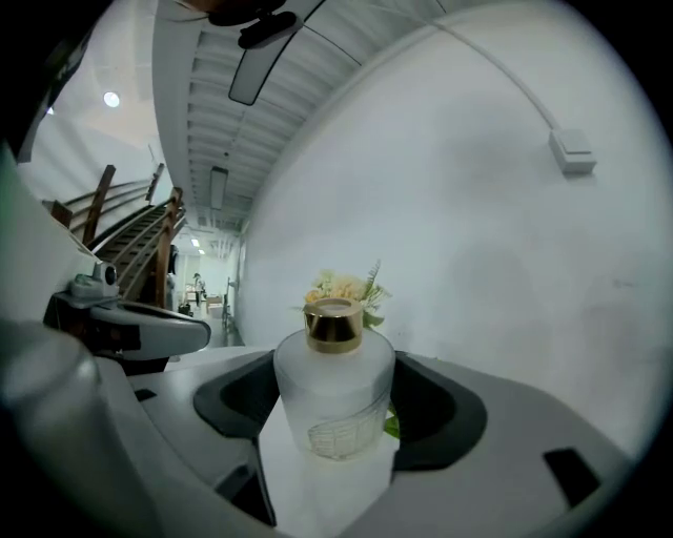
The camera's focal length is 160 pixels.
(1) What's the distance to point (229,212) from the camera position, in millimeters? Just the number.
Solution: 2633
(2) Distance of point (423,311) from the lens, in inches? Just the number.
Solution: 16.8
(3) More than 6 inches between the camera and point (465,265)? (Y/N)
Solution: Y.
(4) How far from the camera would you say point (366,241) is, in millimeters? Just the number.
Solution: 606
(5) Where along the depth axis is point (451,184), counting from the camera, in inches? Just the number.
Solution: 14.9
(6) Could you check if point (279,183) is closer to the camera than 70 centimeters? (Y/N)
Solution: N.
